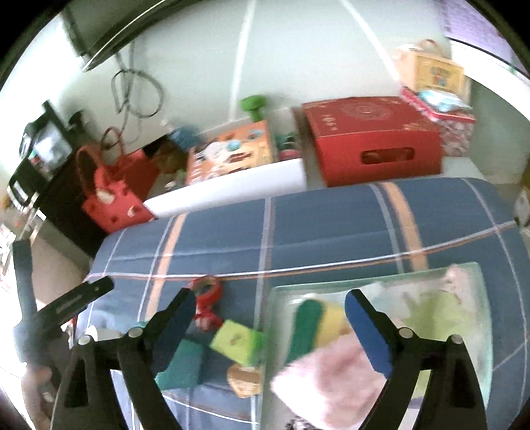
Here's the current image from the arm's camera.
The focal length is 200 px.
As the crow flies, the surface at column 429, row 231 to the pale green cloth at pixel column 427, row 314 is 135 millimetres.
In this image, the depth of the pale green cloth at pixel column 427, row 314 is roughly 185 millimetres.
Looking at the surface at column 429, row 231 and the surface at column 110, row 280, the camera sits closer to the surface at column 110, row 280.
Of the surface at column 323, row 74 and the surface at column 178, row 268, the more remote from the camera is the surface at column 323, row 74.
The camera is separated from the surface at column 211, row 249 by 353 millimetres.
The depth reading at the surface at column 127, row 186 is 421 millimetres.
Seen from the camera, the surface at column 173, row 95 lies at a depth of 497 millimetres.
